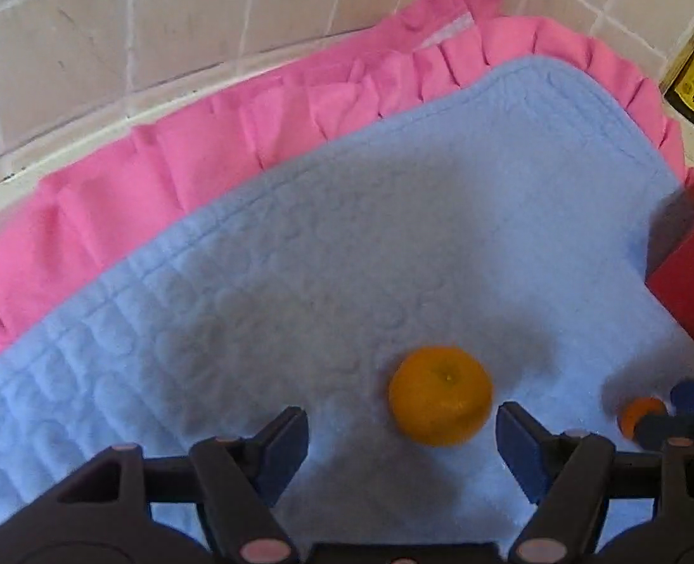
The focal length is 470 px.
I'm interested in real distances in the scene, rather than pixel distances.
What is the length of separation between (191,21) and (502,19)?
0.899 ft

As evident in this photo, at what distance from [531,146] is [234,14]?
0.230 m

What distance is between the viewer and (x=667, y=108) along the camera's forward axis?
510 millimetres

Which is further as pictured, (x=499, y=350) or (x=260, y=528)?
(x=499, y=350)

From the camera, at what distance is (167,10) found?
0.194 meters

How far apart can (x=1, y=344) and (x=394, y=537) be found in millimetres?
168

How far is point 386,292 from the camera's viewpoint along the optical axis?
0.214m

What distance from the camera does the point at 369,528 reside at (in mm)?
150

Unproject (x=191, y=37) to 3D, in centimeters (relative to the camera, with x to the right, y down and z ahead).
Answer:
(-8.6, -13.0, 21.9)

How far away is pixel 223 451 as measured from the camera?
0.095 metres

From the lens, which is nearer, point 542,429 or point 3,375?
point 542,429

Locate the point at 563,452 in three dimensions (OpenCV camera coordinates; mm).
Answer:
(49, 39, 96)

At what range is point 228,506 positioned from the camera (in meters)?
0.072

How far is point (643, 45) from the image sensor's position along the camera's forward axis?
324 mm

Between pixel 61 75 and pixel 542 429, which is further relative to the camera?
pixel 61 75

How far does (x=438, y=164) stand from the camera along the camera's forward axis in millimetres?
281

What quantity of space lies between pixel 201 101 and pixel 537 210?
0.211 meters
